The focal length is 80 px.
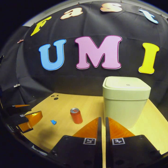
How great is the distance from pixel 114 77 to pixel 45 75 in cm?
69.6

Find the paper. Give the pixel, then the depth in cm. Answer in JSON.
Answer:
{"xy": [53, 122], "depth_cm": 43.3}

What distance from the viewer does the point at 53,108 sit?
0.61 metres

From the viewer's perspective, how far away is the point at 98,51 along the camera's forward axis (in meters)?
0.49

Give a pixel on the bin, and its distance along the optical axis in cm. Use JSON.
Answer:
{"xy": [125, 105], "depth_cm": 25.0}

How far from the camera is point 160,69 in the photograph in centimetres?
37.8

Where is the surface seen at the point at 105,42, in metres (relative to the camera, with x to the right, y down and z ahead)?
(0.133, -0.339, 0.446)

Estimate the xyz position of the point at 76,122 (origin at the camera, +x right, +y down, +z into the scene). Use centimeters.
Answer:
(-6.1, 25.6, 40.2)

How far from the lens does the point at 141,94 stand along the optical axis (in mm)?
211

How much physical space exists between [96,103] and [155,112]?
48.9 centimetres

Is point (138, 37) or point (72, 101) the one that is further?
point (72, 101)

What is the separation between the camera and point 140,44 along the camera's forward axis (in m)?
0.36

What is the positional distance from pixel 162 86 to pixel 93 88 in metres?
0.69

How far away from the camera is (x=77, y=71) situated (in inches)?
24.65

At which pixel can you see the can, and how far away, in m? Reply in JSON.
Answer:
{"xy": [76, 115], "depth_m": 0.389}

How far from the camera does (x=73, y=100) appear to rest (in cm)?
70.3

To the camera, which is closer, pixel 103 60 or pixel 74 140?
pixel 74 140

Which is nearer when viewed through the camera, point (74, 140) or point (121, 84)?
point (74, 140)

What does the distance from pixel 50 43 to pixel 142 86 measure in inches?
30.00

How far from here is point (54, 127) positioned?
1.281 ft
